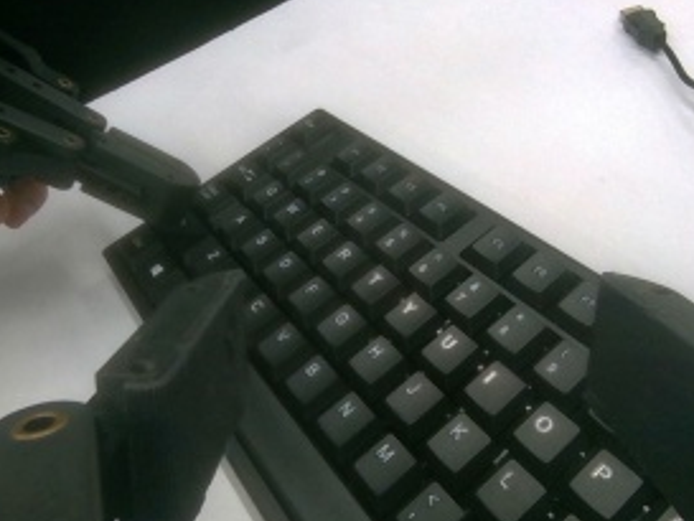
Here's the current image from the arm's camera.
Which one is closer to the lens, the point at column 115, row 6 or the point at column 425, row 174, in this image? the point at column 425, row 174
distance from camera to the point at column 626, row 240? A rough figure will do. It's about 21 cm away.
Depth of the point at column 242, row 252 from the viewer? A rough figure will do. Somewhere near 23 cm.
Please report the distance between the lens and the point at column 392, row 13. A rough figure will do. Roughly 38 cm.
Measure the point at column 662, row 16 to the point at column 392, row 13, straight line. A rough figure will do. Roughly 17 cm.
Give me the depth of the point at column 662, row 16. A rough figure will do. 31 cm or so.
